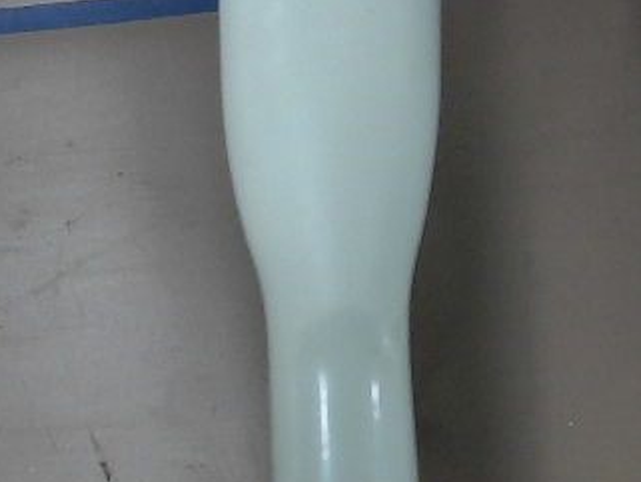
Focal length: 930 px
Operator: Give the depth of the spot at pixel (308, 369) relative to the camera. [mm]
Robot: Around 149 mm.
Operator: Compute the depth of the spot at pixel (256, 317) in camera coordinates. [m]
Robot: The camera is 0.391 m from the spot at pixel (256, 317).
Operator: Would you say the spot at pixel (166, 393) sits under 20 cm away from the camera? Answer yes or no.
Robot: no
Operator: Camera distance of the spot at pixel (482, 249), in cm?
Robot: The camera is 39.0 cm from the spot at pixel (482, 249).
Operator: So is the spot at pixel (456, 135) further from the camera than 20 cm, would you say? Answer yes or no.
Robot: yes
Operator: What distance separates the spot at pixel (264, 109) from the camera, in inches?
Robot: I'd say 6.1 in.
